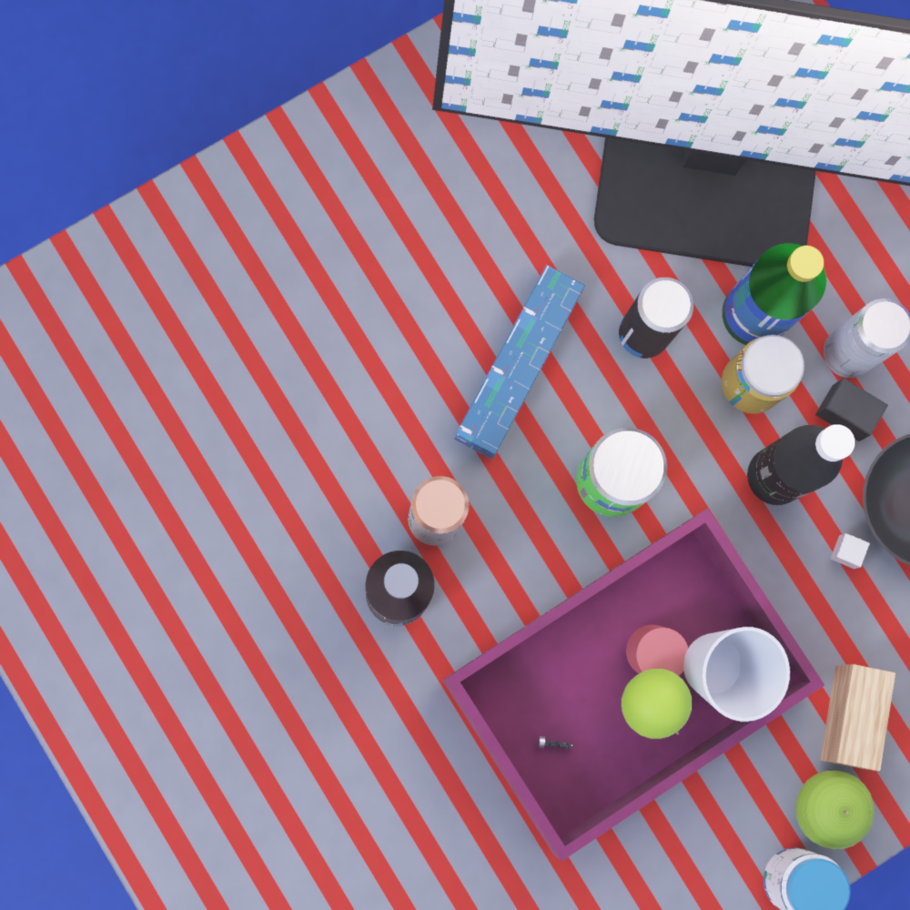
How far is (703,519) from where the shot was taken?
1.672m

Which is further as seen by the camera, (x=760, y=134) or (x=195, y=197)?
(x=195, y=197)

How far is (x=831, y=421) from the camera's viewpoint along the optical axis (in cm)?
175.8

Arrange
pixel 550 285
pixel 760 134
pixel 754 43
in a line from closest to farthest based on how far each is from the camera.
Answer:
pixel 754 43 → pixel 760 134 → pixel 550 285

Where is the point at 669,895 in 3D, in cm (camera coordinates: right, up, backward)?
(20.8, -42.8, -169.4)

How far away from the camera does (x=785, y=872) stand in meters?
1.623

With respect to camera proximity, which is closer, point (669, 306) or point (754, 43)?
point (754, 43)

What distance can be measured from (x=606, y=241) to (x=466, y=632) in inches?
16.65

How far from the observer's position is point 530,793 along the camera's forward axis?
1.699 meters

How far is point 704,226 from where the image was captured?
1.781 meters

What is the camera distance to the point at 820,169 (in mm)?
1707

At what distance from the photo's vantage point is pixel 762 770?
1716 millimetres

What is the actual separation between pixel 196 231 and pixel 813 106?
626 millimetres

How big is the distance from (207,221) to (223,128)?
2.485ft

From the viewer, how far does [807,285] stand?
5.242 feet

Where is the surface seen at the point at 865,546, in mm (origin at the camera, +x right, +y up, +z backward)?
(407, -91, -1727)

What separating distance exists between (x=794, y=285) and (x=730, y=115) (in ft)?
0.546
